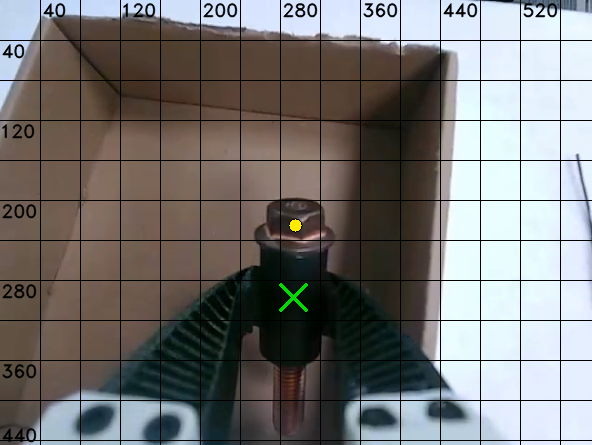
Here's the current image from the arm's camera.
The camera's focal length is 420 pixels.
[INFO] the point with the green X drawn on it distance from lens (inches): 4.7
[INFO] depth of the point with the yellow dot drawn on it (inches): 4.5
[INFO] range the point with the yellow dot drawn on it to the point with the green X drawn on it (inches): 0.8
